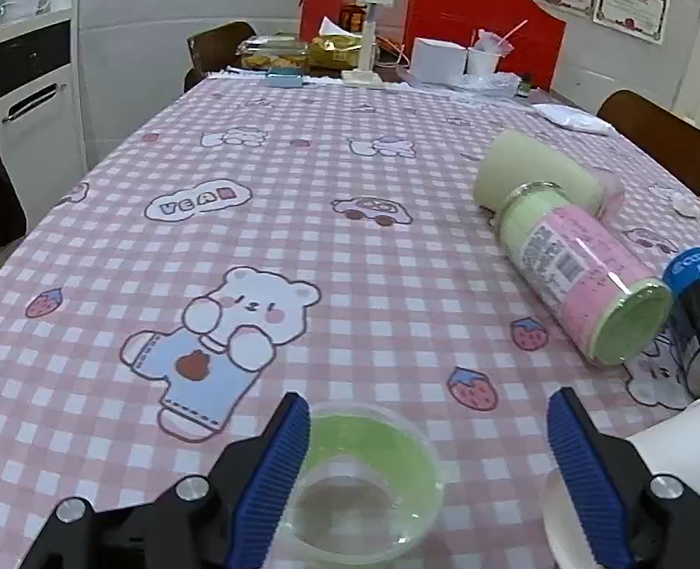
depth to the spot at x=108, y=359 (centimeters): 22
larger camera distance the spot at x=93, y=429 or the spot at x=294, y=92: spot at x=294, y=92
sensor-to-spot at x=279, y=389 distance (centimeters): 22
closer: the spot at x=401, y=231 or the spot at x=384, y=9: spot at x=401, y=231
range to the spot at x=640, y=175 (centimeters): 56
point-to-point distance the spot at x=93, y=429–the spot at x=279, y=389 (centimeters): 10
